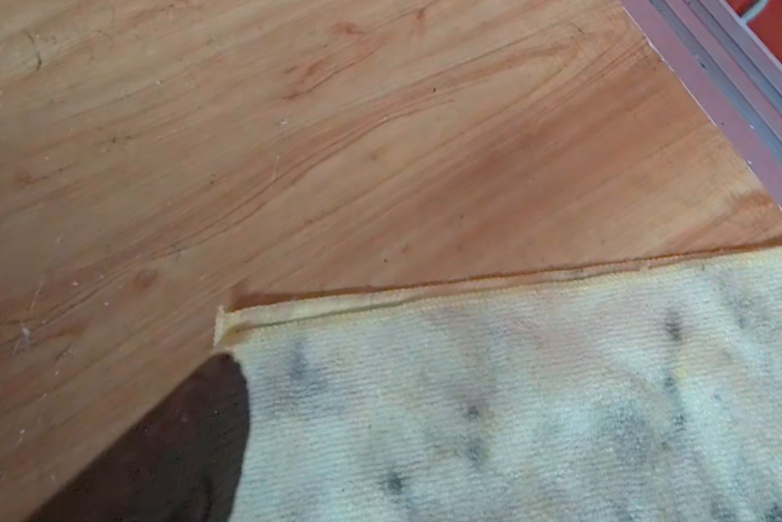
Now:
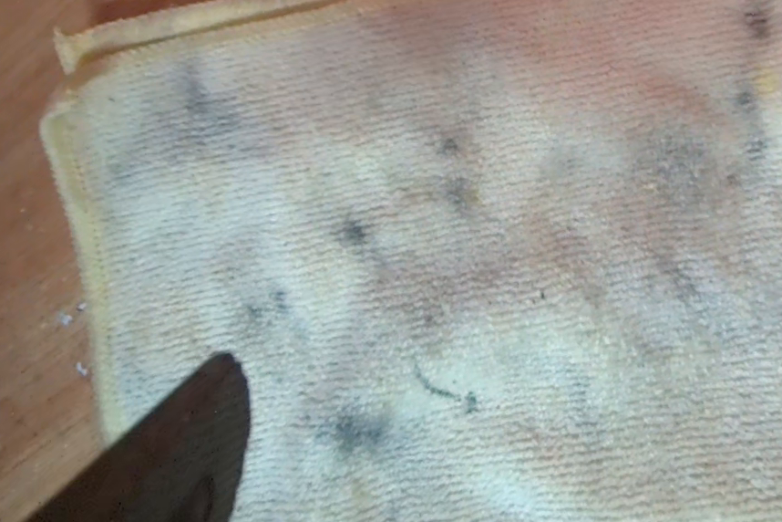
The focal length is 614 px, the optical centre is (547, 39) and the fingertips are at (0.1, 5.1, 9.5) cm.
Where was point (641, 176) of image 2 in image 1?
[603, 441]
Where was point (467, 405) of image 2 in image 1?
out of view
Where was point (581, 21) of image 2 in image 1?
[565, 323]
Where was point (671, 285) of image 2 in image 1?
out of view
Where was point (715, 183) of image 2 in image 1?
[653, 448]
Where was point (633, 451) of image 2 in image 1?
out of view
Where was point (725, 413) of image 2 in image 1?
out of view
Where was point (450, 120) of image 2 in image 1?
[475, 391]
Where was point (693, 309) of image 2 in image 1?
out of view
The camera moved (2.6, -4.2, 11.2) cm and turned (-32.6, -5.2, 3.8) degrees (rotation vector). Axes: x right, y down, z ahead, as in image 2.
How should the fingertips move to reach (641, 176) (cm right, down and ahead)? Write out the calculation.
In image 1: (603, 441)
Lens distortion: small, but non-square pixels can throw off triangulation
Depth by eye ≈ 16.6 cm
Right of the camera ≈ 2.5 cm
Down from the camera ≈ 3.5 cm
Offset = (right, down, depth) − fingertips = (2.5, 3.5, 16.6) − (0.1, 5.1, 9.5) = (2.4, -1.6, 7.1) cm
If I closed now, would that point be between the fingertips? no
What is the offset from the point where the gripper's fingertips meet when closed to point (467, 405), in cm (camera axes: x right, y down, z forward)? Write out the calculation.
In image 1: out of view, so can't triangulate
Depth by eye ≈ 16.8 cm
Right of the camera ≈ -2.2 cm
Down from the camera ≈ 9.4 cm
Offset = (right, down, depth) − fingertips = (-2.2, 9.4, 16.8) − (0.1, 5.1, 9.5) = (-2.3, 4.3, 7.3) cm
If I closed now, would that point be between the fingertips? no
